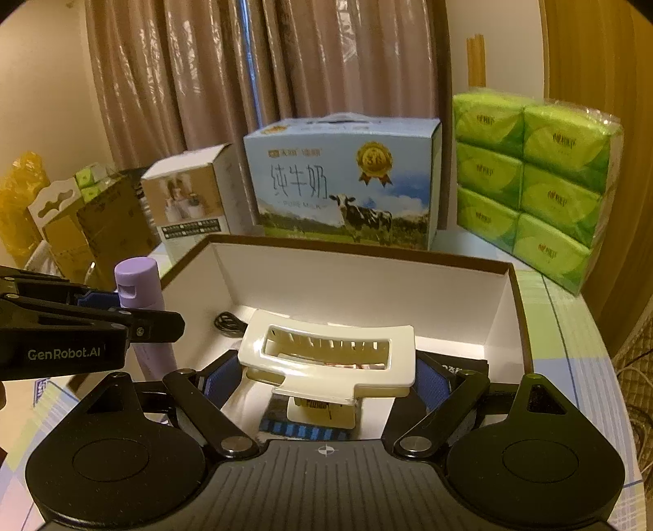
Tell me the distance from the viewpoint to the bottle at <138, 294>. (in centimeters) 15.2
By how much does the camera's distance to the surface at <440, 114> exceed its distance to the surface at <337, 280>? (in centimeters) 74.0
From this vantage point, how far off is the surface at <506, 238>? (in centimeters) 42.9
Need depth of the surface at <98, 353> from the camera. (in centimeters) 9.3
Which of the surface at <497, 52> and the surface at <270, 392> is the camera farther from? surface at <497, 52>
